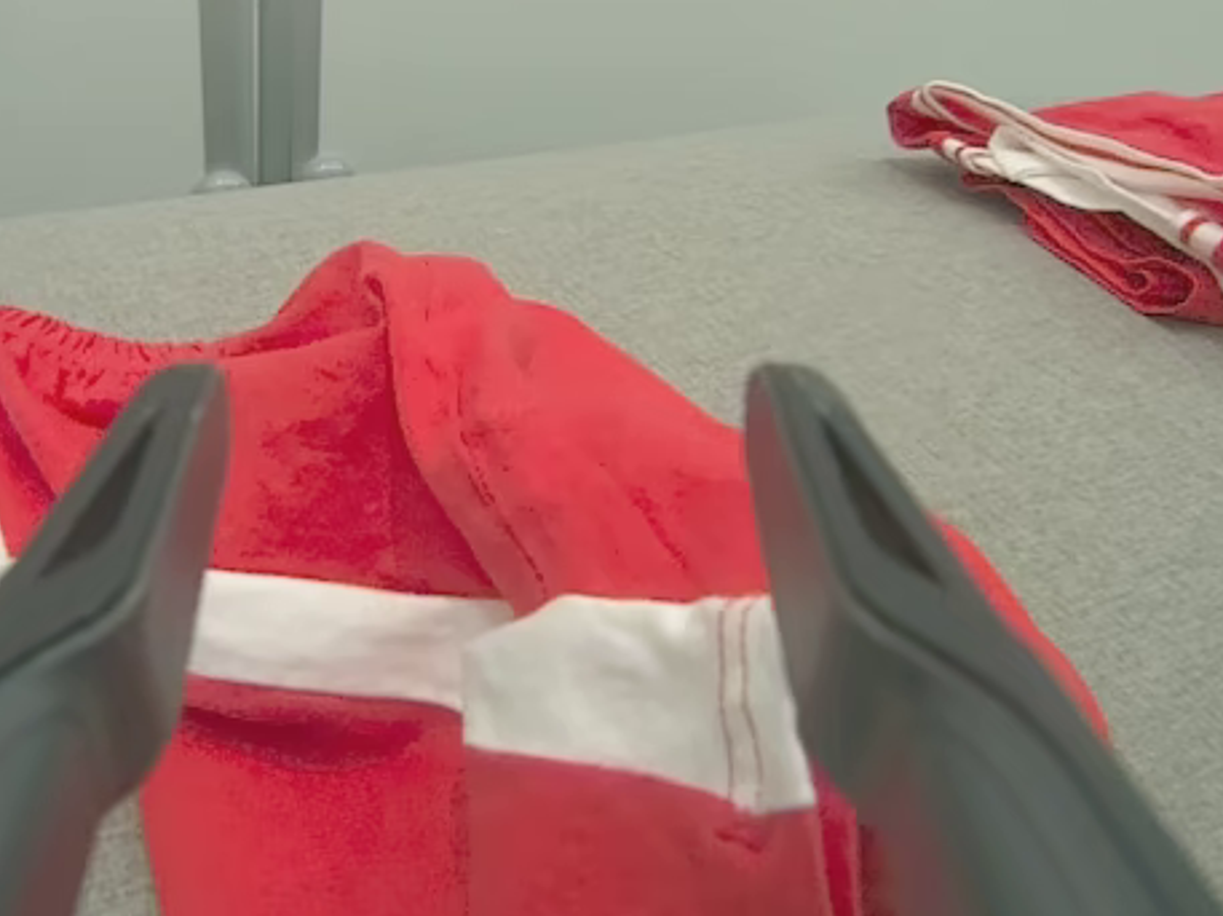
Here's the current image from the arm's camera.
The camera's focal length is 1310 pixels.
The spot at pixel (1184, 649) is 0 mm above the work surface.
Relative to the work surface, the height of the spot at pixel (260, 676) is 30 mm.
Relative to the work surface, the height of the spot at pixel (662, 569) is 82 mm.
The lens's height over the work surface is 206 mm.
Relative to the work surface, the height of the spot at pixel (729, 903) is 71 mm.
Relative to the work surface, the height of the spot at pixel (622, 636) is 83 mm.
